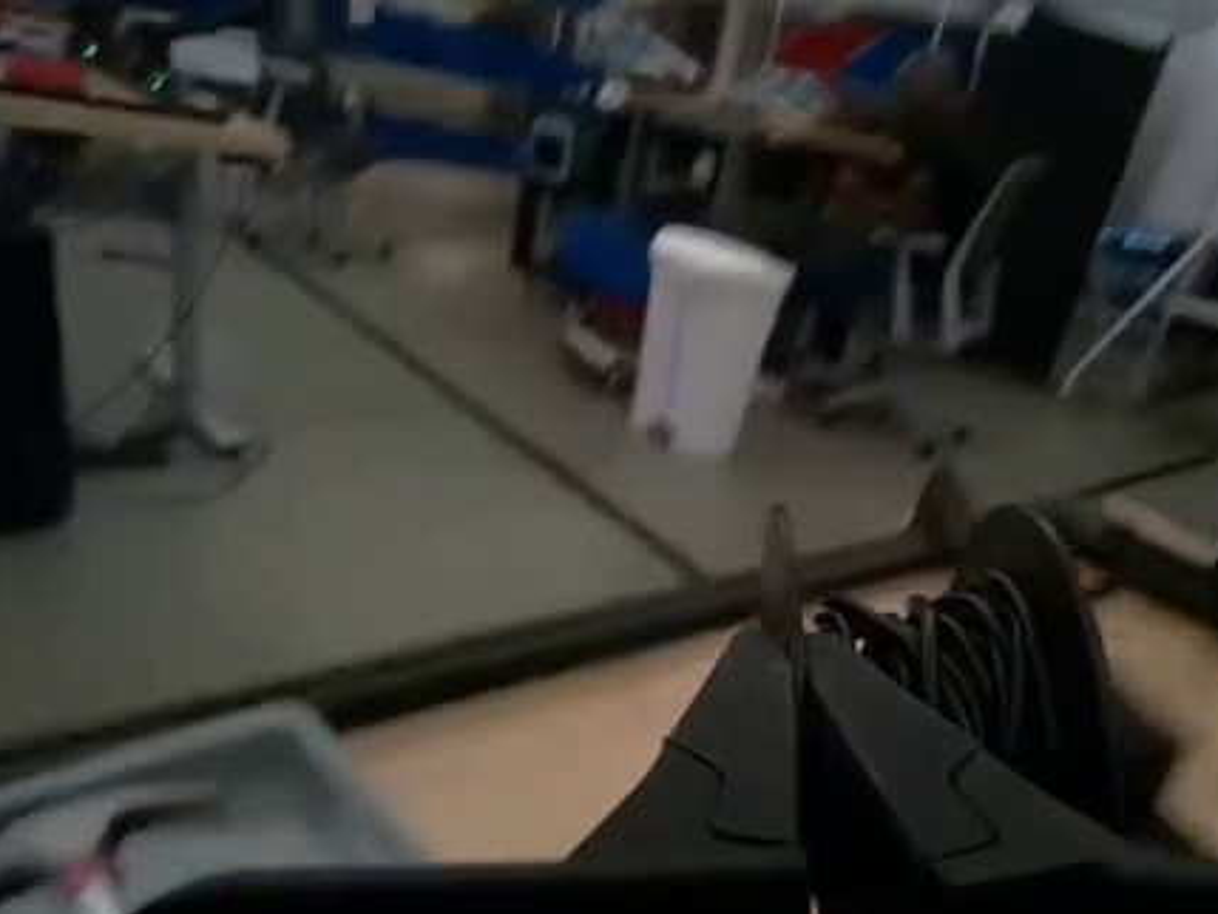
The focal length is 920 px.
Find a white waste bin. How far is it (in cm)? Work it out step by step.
Location: (719, 279)
Endpoints: (644, 324), (757, 362)
Size in the image = √((757 − 644)² + (362 − 324)²) = 119 px
Physical size ≈ 38.3 cm
Depth = focal length × physical size / size in the image = 920 × 38.3 / 119 = 296.1 cm
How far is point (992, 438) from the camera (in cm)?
376.3
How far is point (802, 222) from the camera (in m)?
3.401
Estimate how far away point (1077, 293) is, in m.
4.548
